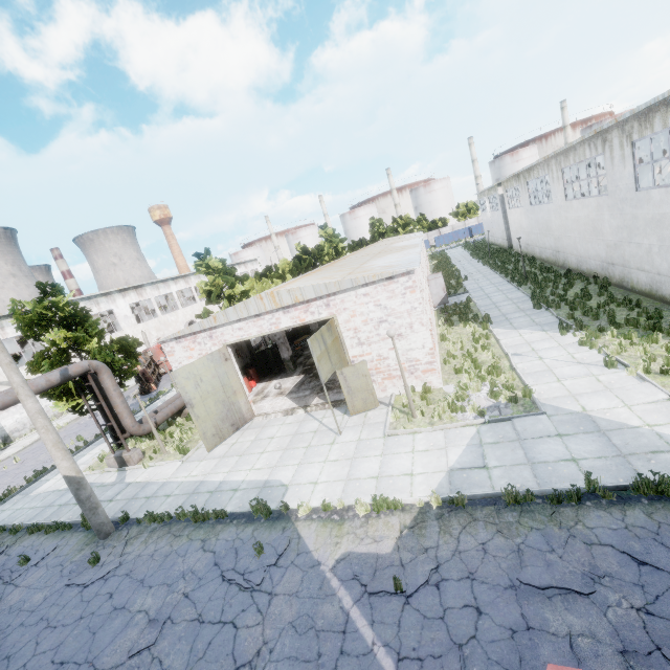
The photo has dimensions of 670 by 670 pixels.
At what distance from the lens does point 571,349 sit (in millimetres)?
13461

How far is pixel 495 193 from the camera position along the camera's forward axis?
41.4 metres

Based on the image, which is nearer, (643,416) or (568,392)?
(643,416)

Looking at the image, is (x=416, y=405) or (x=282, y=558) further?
(x=416, y=405)

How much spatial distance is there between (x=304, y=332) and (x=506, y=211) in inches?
1158

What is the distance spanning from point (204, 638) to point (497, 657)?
5593 mm

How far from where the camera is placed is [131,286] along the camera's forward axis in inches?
1587

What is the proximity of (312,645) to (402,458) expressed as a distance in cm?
523

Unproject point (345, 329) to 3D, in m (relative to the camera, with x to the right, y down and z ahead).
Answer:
(0.46, -0.24, 14.00)

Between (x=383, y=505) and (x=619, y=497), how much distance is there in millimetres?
5066

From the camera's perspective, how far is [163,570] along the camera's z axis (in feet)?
29.5

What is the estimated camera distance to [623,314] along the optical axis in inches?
588

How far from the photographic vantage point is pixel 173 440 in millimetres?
17281

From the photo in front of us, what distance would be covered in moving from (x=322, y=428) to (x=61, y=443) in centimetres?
866

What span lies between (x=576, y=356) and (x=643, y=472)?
21.0 feet

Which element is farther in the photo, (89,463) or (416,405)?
(89,463)

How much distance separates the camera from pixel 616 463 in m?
7.78

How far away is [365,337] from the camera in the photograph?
13.9 metres

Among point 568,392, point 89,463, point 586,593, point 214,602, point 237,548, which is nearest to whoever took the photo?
point 586,593

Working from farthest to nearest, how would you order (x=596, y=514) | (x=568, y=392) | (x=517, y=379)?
(x=517, y=379)
(x=568, y=392)
(x=596, y=514)

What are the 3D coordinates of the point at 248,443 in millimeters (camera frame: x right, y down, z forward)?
(-3706, 4649, 14375)

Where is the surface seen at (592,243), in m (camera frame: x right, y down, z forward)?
(15.31, -5.46, 19.95)

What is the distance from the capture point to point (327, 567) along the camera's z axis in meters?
7.52
